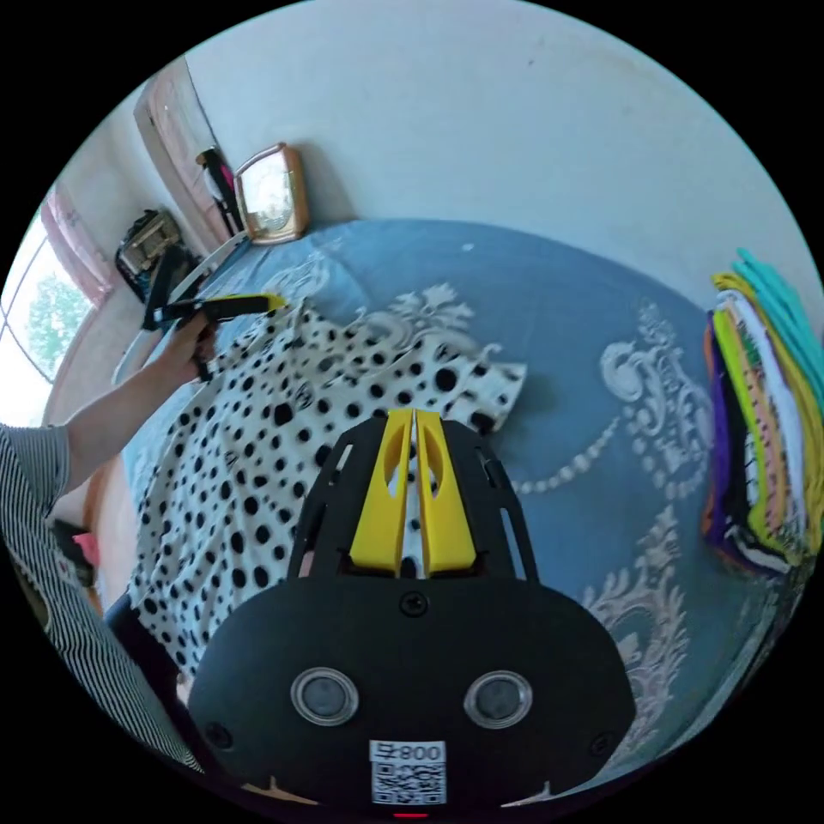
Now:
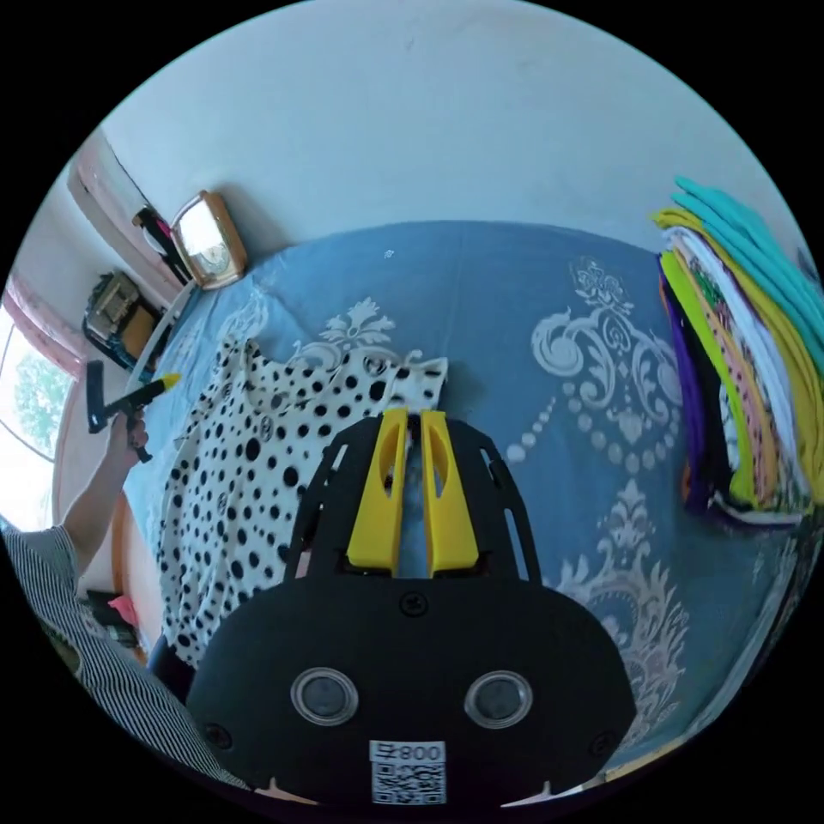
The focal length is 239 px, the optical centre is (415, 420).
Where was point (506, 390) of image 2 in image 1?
[577, 401]
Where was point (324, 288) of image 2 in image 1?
[396, 264]
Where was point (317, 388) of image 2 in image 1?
[377, 361]
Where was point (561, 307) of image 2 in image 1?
[627, 338]
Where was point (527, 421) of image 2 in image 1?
[593, 435]
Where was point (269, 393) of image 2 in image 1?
[320, 352]
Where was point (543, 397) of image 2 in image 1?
[607, 416]
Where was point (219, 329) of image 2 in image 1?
[266, 281]
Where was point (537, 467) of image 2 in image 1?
[598, 480]
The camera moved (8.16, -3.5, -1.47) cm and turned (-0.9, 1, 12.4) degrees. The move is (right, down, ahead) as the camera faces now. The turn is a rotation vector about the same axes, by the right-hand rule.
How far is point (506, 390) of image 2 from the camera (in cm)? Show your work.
Match in image 1: (577, 401)
Lens distortion: too large to triangulate
Estimated depth ≈ 29.3 cm
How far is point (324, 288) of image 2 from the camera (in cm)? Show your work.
Match in image 1: (396, 264)
Lens distortion: too large to triangulate
Estimated depth ≈ 47.5 cm
